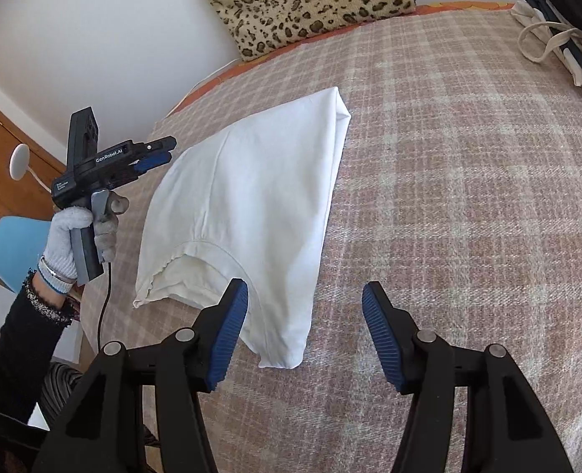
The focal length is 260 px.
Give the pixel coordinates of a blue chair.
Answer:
(13, 245)

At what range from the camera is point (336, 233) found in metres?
0.173

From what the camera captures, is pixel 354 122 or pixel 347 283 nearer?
pixel 347 283

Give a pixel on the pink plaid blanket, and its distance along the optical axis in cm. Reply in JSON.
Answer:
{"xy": [467, 191], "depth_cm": 13.6}

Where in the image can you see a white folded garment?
(255, 207)

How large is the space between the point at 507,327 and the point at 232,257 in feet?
0.610

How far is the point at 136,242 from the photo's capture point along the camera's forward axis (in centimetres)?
36.6

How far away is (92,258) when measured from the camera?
0.246 m

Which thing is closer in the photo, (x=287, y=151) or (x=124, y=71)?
(x=287, y=151)

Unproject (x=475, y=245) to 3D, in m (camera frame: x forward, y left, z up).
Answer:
(0.123, -0.108, -0.007)

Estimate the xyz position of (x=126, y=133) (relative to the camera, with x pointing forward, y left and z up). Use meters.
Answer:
(0.912, 0.741, 0.442)

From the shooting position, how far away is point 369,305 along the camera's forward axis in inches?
4.19

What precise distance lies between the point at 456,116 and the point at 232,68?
0.519 m

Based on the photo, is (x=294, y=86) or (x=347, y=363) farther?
(x=294, y=86)

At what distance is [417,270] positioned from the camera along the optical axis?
0.136 meters

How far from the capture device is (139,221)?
0.389 m

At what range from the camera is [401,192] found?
0.160 m

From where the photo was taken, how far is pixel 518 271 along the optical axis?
0.102 metres

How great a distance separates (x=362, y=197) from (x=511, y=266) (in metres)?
0.112

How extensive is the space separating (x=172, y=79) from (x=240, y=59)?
0.278 m
